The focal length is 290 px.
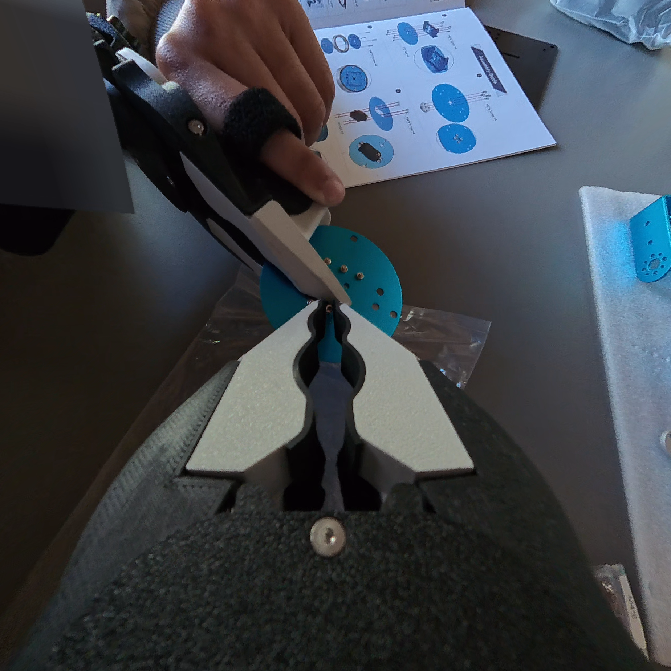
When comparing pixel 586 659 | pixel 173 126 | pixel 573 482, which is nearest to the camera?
pixel 586 659

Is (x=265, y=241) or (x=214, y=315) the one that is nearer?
(x=265, y=241)

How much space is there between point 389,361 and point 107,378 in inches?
7.71

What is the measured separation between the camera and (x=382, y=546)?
0.159ft

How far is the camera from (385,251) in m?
0.229

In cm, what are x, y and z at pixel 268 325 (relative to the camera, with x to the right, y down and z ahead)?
(-4.8, -0.7, 20.8)

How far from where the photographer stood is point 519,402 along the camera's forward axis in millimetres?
194

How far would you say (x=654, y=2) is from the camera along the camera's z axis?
286 millimetres

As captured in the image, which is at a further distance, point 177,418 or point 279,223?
point 279,223

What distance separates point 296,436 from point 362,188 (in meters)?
0.235

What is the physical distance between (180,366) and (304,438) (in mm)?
159

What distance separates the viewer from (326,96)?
0.166 metres

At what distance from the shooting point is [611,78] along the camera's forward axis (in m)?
0.298

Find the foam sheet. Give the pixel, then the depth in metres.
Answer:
(633, 383), 0.196 metres

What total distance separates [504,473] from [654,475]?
20.1cm

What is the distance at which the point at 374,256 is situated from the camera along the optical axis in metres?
0.171

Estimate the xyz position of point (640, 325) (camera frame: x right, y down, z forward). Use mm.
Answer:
(216, -7, 209)

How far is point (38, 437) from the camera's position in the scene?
0.591ft
